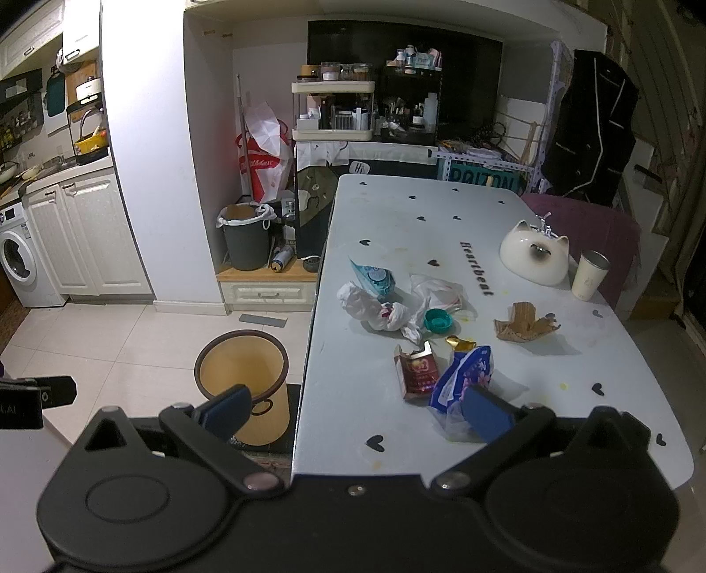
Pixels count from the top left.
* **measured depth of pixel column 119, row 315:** 156.8 centimeters
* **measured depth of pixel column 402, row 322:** 53.6 centimeters
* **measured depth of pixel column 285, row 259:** 153.0 centimeters
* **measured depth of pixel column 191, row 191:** 119.7 centimeters
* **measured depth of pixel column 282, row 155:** 127.0 centimeters
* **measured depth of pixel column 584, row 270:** 61.6 centimeters
